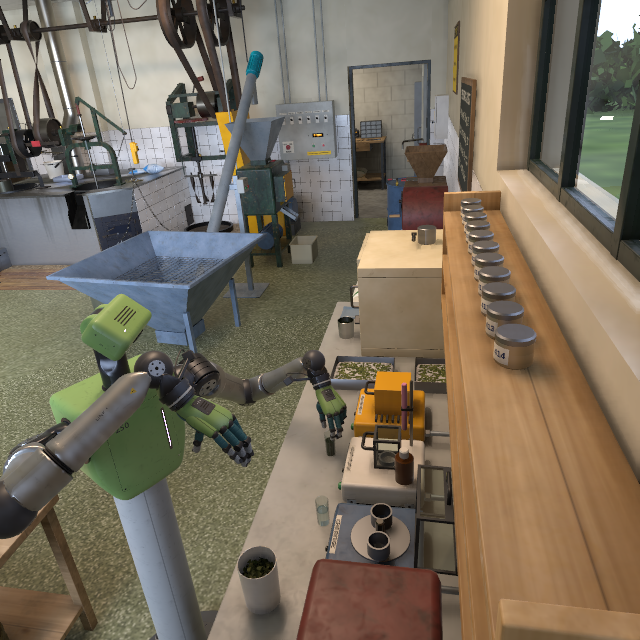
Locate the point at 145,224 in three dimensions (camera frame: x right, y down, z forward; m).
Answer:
(-2.302, -1.260, 6.842)

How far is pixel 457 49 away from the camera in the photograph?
412.2 centimetres

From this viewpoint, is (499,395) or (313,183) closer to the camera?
(499,395)

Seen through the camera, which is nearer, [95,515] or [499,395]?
[499,395]

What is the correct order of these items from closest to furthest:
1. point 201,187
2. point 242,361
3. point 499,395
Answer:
point 499,395 → point 242,361 → point 201,187

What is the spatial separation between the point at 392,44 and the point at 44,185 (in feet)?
16.69

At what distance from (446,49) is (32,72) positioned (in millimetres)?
6042

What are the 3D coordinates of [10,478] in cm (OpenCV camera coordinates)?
(-51.6, 26.4, 86.6)

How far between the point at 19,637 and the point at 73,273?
2736 mm

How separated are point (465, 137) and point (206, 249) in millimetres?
2557

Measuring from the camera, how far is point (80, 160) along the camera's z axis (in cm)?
765.1

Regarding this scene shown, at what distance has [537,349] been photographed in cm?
86.6

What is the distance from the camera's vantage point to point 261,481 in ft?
9.42

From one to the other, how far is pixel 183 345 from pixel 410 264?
288.3 cm

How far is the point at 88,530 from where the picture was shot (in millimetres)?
2640

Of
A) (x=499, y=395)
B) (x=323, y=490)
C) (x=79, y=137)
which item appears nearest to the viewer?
(x=499, y=395)

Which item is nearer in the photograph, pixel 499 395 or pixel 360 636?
pixel 499 395

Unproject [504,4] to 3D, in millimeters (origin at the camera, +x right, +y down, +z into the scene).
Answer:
(608, -1040, 1709)

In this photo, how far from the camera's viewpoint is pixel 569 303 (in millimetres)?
899

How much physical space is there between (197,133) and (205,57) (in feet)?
3.87

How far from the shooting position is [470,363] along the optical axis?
841 mm

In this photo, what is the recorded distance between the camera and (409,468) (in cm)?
139.5

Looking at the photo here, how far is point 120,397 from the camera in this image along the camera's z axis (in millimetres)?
939
